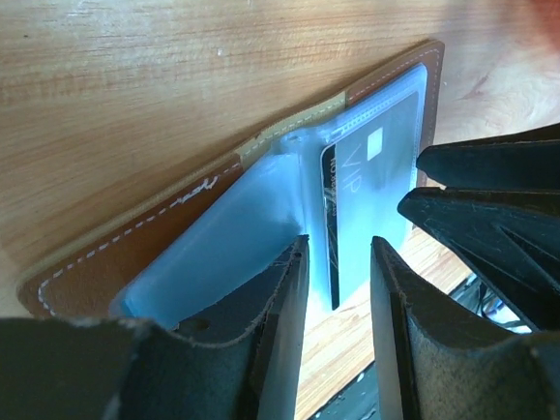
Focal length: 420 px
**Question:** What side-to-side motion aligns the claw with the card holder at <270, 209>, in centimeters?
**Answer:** 2.1 to the left

